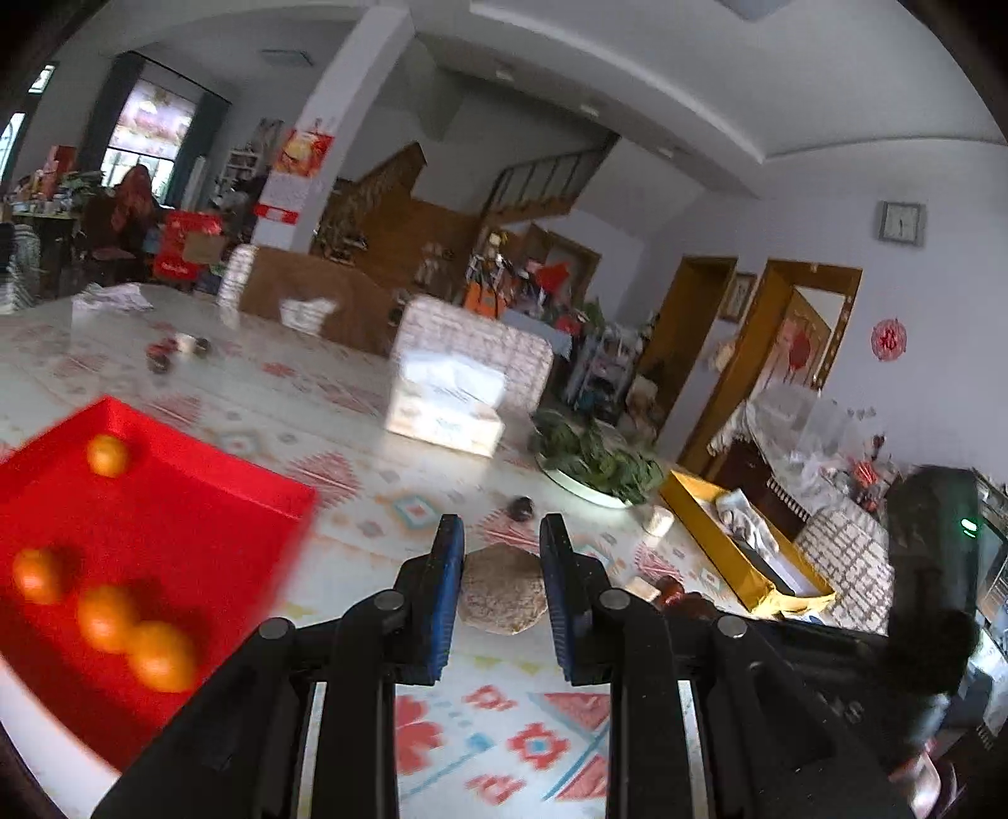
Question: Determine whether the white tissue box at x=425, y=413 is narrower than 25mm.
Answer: No.

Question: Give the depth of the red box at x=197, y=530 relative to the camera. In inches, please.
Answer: Approx. 7.5in.

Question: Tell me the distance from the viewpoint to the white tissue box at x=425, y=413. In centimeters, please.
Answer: Approx. 43.5cm.

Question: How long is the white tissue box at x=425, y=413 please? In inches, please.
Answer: Approx. 5.4in.

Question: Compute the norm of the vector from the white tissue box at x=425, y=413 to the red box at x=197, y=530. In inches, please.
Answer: Approx. 11.1in.

